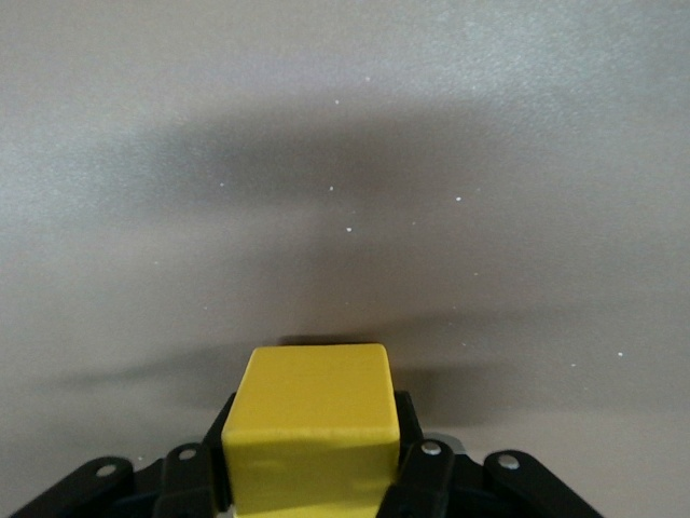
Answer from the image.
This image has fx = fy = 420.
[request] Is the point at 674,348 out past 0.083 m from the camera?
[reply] Yes.
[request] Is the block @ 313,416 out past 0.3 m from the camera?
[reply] No.
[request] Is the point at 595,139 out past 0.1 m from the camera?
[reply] Yes.
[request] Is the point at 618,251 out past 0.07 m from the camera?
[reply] Yes.
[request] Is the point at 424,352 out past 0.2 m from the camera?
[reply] No.
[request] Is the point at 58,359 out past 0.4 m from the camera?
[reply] No.
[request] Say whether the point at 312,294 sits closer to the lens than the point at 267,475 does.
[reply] No.
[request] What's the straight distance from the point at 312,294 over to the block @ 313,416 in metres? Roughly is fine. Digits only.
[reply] 0.05
